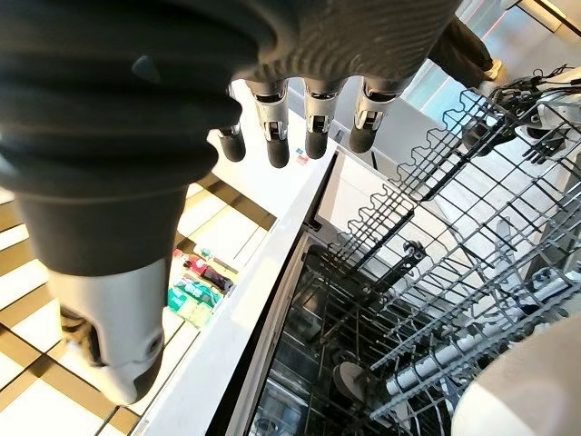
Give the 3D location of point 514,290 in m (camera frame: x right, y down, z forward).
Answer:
(0.284, 0.069, 0.344)

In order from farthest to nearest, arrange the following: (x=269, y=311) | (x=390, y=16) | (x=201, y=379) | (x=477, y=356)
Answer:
(x=269, y=311) → (x=477, y=356) → (x=201, y=379) → (x=390, y=16)

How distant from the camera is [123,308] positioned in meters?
0.07

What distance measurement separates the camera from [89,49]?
0.04m

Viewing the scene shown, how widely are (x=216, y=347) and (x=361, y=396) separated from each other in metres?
0.25

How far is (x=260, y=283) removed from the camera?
14.05 inches

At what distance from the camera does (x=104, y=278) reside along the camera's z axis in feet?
0.20

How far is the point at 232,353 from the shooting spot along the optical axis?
27.2cm

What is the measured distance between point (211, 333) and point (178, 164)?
0.25 meters

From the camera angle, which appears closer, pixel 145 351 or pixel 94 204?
pixel 94 204

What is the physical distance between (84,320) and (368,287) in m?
0.63

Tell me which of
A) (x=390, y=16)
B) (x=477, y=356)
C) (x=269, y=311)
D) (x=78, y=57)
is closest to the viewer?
(x=78, y=57)

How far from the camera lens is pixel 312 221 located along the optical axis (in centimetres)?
66.6

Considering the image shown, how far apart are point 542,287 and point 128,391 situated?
430mm

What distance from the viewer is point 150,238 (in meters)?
0.06

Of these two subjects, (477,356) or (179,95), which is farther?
(477,356)

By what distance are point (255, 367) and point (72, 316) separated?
0.27 meters

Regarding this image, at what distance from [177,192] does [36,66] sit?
30 mm

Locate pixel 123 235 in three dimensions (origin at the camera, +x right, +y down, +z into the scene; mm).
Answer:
(-32, 1, 59)

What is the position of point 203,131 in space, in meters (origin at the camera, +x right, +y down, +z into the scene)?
(-0.016, -0.022, 0.062)

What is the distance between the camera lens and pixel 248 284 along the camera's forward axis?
1.132 ft

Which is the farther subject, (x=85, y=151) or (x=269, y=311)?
(x=269, y=311)

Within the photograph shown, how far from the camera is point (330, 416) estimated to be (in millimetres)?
370
